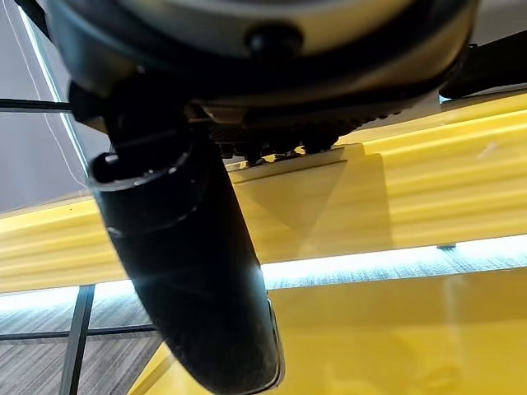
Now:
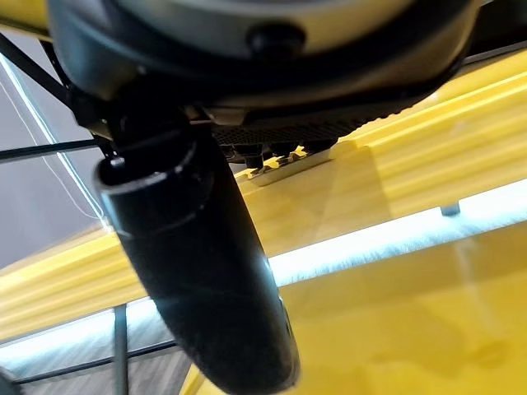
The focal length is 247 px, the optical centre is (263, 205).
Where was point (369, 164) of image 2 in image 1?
[378, 175]
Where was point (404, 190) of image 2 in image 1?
[412, 212]
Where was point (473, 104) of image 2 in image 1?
[510, 127]
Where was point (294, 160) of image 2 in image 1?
[292, 156]
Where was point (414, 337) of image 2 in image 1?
[387, 369]
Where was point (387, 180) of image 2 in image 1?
[395, 197]
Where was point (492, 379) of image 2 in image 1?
out of view
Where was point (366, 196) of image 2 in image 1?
[368, 211]
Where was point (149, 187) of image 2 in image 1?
on the gripper
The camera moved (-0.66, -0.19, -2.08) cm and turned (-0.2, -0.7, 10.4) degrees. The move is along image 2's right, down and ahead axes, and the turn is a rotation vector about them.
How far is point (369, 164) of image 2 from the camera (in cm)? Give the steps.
Match in image 1: (378, 175)
Lens distortion: small
Without the rotation = (378, 175) rotated by (0.2, 0.7, -10.4) degrees = (374, 153)
Disparity in y = 153 − 164 = -11 px
Pixels from centre = 153 − 205 = -52 px
Depth = (focal length × move down − pixels from centre × move ahead) / disparity = (247 × (-0.19) − (-52) × (-2.08)) / (-11) = (-46.93 − 108.16) / (-11) = -155.09 / (-11) = 14.1 cm
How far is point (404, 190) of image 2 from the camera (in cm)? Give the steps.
Match in image 1: (412, 212)
Lens distortion: small
Without the rotation = (412, 212) rotated by (0.2, 0.7, -10.4) degrees = (415, 184)
Disparity in x = 415 − 404 = 11 px
Pixels from centre = 415 − 263 = 152 px
Depth = (focal length × move right − pixels from centre × move ahead) / disparity = (247 × (-0.66) − 152 × (-2.08)) / 11 = (-163.02 − (-316.16)) / 11 = 153.14 / 11 = 13.9 cm
